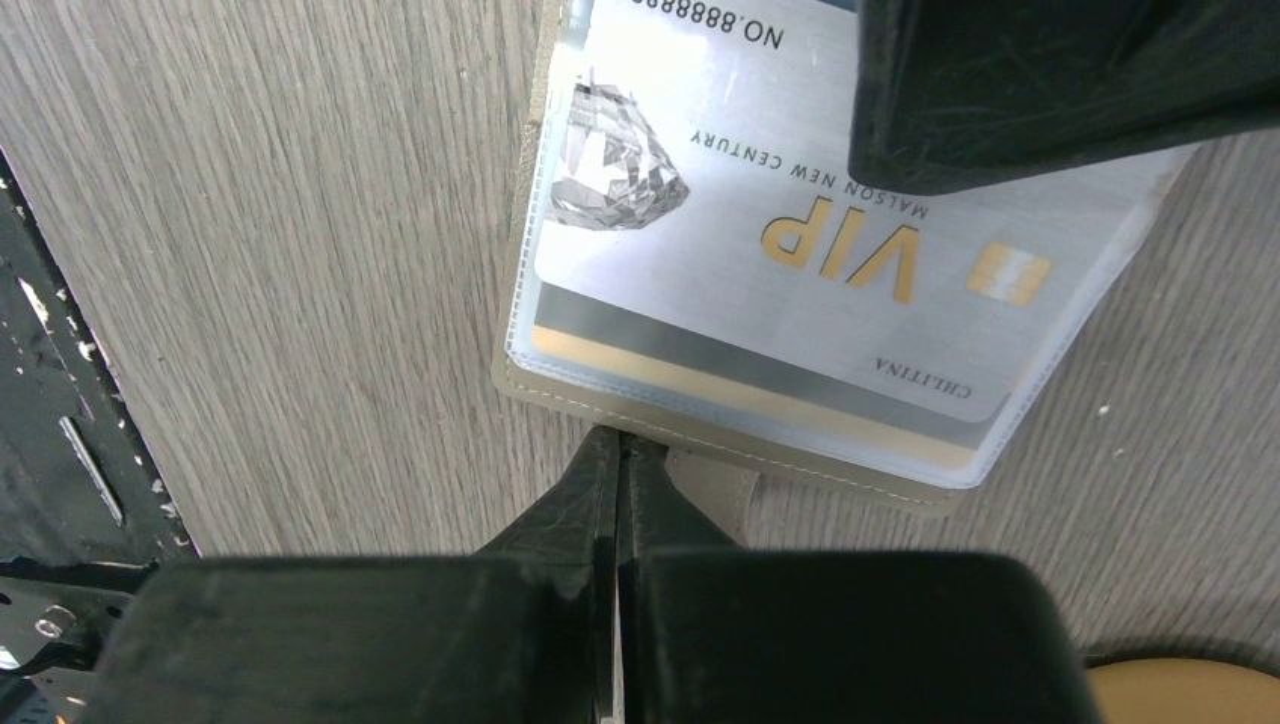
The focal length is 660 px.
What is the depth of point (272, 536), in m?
0.186
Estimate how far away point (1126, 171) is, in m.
0.094
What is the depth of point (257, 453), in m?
0.169
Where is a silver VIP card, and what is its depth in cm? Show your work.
Pixel: (824, 312)
Edge pixels: (540, 148), (1091, 307)
Span in the image = √((1091 − 540)² + (307 − 148)²) = 573 px
Real span ≈ 9.3 cm
Distance = focal length × real span ÷ span in the image = 660 × 9.3 ÷ 573 = 10.7 cm
